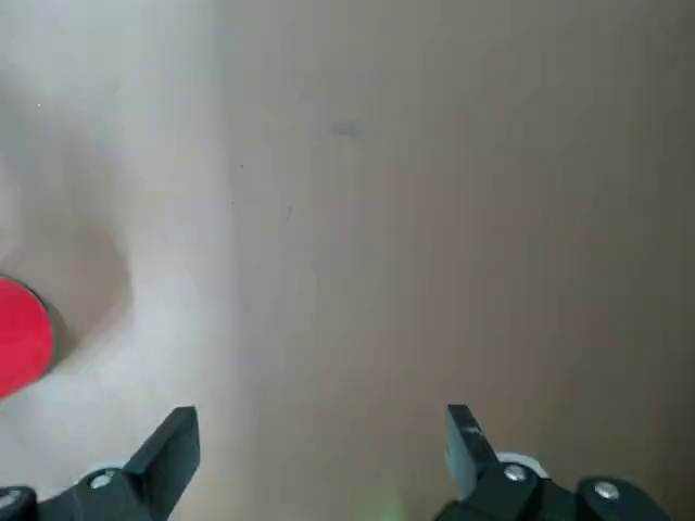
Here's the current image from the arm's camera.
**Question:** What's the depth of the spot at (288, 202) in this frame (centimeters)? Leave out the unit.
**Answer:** 61.7

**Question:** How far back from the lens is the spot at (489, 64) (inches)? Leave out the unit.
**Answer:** 23.4

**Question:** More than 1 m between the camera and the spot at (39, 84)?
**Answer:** No

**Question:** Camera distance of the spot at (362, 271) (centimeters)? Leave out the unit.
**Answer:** 63.1

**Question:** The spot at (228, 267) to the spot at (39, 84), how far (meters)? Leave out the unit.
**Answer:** 0.370

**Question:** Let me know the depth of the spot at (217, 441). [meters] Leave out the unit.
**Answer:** 0.663

